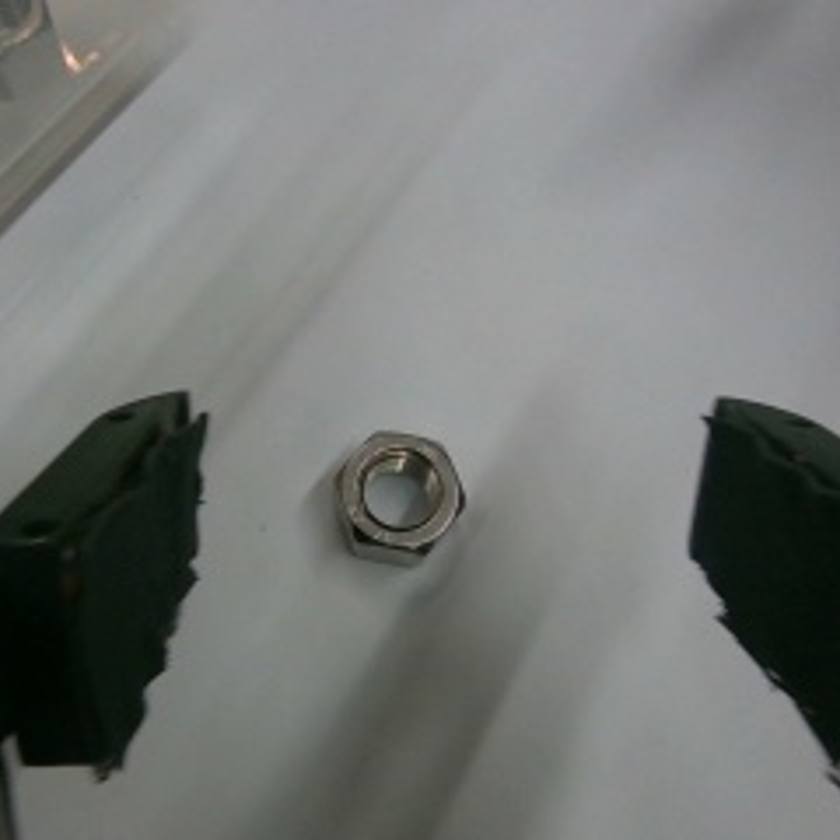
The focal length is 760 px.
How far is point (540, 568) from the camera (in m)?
0.141
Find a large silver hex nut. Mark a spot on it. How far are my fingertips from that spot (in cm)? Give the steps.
Where the fingertips would meet: at (442, 471), depth ≈ 11.4 cm
Large silver hex nut: at (400, 495), depth ≈ 14.2 cm
Forward = object depth - fingertip depth = 14.2 - 11.4 = 2.8 cm
Right of the fingertips ≈ -0.5 cm
Down from the fingertips ≈ 0.6 cm
Total distance = √(forward² + right² + down²) = √(2.8² + (-0.5)² + 0.6²) = 2.9 cm
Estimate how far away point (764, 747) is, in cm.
13.3
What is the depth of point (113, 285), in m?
0.155
